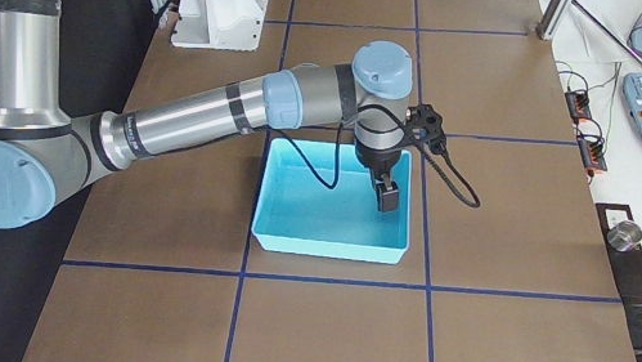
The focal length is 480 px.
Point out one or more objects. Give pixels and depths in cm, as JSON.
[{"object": "small metal cup", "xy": [625, 235], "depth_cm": 108.9}, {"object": "orange black connector box", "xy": [578, 102], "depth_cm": 138.3}]
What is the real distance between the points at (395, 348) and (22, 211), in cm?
69.6
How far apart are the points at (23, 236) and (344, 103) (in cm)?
87.4
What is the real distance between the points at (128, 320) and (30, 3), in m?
0.671
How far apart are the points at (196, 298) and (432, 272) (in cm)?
50.6
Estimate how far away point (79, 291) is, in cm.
100.3
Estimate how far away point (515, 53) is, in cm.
140.8
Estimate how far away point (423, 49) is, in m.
1.416
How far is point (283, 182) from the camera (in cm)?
113.8
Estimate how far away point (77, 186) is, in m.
0.670
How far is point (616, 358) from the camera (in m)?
0.928
